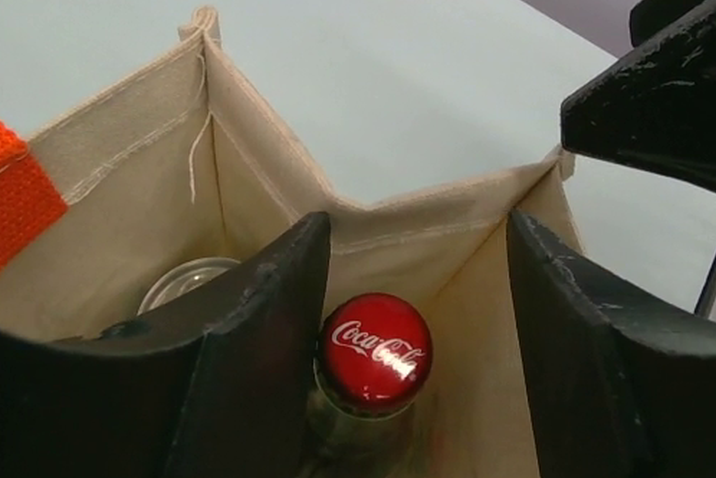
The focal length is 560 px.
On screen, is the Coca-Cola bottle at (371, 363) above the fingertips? No.
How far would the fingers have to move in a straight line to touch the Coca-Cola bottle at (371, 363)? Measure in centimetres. I'd put it at 3.9 centimetres.
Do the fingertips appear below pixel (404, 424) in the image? No.
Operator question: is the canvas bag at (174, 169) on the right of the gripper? no
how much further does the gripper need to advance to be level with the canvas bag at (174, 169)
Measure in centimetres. Still 3.1 centimetres.
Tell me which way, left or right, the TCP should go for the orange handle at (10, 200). For the orange handle at (10, 200), it's left.
